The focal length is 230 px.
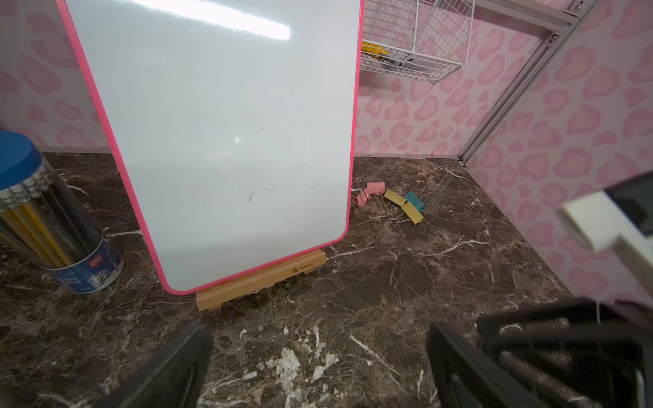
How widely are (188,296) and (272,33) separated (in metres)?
0.35

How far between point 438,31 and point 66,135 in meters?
0.79

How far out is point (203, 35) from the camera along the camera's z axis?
0.21m

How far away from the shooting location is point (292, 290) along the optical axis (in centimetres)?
38.1

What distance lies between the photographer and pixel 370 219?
1.693 feet

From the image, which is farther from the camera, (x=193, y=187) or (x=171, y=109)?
(x=193, y=187)

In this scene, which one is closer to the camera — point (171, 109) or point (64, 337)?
point (171, 109)

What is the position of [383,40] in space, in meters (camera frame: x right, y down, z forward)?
(0.134, -0.317, 0.475)

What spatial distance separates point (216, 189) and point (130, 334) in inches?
8.74

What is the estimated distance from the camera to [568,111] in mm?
554

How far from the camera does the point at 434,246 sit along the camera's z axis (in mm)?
505

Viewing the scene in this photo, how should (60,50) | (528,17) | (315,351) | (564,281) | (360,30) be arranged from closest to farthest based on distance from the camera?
(360,30) → (315,351) → (60,50) → (528,17) → (564,281)

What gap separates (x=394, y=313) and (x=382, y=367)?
82 mm

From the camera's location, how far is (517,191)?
67.3cm

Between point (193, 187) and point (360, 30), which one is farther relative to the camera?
point (360, 30)

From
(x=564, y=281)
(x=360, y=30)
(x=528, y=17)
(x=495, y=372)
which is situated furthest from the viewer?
(x=564, y=281)

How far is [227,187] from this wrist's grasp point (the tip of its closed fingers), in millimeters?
221

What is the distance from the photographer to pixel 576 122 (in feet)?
1.78

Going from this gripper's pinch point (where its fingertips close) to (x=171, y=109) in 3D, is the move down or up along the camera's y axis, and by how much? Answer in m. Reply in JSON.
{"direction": "up", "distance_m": 0.135}

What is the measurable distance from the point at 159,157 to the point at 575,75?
0.86 meters

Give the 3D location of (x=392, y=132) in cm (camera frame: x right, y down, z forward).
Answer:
(21.8, -19.7, 67.6)

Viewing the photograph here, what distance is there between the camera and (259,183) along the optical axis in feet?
0.96

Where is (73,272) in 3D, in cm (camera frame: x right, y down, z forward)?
(-30.4, 8.1, 28.2)

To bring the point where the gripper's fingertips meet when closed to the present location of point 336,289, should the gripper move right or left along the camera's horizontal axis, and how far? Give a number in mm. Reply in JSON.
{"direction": "right", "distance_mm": 30}

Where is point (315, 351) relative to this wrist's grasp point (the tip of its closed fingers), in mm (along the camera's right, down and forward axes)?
(-5, 152, 238)

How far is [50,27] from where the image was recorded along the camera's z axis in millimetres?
367

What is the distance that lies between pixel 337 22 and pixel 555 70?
650 millimetres
